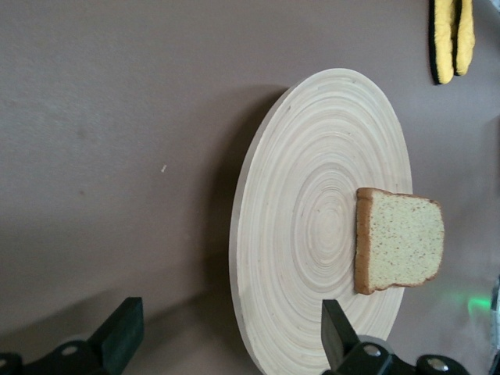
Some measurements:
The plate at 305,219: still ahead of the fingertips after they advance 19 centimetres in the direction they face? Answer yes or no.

no

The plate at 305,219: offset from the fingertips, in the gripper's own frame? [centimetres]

right 5.9 / up 2.5 / forward 12.2

